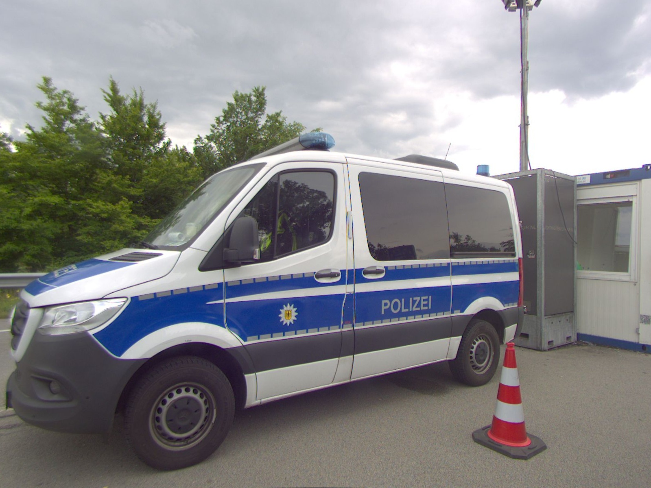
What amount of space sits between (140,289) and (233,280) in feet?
1.96

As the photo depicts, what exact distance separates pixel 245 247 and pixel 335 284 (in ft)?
6.06

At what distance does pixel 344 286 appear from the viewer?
3.40 meters

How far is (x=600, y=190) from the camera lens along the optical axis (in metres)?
6.76

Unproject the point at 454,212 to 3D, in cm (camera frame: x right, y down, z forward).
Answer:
(134, -32, 423)

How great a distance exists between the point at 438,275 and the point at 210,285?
7.72 feet

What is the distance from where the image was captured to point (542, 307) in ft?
20.8

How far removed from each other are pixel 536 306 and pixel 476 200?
2.55 m

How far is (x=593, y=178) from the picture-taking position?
679 centimetres

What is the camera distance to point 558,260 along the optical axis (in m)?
6.63

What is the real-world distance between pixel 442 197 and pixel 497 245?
42.9 inches

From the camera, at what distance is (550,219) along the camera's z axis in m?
6.61

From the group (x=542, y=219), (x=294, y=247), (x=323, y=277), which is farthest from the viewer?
(x=542, y=219)

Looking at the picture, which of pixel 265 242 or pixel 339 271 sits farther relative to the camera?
pixel 265 242

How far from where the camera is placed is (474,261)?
14.5 ft

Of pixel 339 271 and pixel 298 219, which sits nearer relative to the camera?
pixel 339 271

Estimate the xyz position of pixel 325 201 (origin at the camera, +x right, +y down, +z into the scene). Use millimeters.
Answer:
(-3, -381, 3718)

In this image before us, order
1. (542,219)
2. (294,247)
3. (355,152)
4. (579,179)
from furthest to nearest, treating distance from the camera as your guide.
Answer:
1. (579,179)
2. (542,219)
3. (294,247)
4. (355,152)

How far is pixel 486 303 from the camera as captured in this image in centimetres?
444

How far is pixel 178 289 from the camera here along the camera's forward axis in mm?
2567

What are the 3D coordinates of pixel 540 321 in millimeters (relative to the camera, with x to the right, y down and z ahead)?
(3270, 1129, 6164)

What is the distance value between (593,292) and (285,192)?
5.51m

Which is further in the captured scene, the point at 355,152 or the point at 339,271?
the point at 355,152
